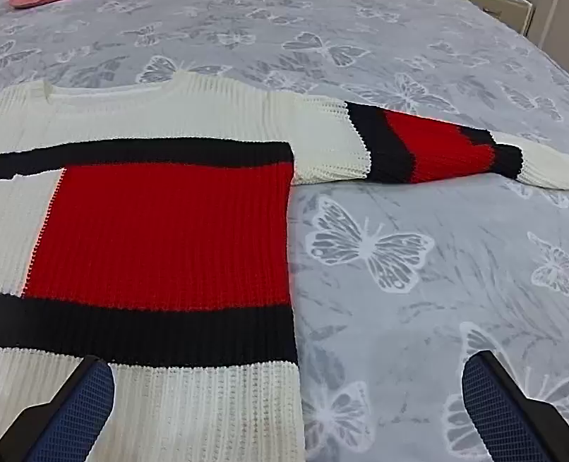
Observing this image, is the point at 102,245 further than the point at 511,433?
Yes

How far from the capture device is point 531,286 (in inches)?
14.31

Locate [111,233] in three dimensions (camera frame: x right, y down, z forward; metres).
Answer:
(-0.147, 0.002, 0.351)

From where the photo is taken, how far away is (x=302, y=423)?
0.256 metres

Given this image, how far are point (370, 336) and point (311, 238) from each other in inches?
4.19

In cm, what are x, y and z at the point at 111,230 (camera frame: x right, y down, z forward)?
(-14.7, -0.1, 35.4)

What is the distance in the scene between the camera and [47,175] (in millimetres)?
400

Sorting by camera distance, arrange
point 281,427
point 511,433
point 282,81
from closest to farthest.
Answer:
point 511,433 < point 281,427 < point 282,81

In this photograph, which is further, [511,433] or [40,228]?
[40,228]

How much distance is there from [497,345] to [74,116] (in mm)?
528

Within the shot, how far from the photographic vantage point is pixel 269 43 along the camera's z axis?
711 mm

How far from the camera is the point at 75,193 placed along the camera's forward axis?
1.255ft

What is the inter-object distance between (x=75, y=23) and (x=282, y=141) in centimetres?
62.6

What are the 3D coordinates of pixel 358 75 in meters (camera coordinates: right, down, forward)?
(0.115, -0.245, 0.651)

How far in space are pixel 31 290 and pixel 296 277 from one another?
0.214 metres

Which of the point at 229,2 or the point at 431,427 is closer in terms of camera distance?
the point at 431,427

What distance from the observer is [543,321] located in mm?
335

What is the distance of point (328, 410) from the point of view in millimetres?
269

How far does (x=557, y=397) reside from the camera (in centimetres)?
28.0

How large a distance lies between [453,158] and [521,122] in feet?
0.840

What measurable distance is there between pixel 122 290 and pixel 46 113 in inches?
13.06

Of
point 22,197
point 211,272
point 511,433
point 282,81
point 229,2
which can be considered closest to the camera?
point 511,433

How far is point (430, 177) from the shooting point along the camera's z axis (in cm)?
45.6
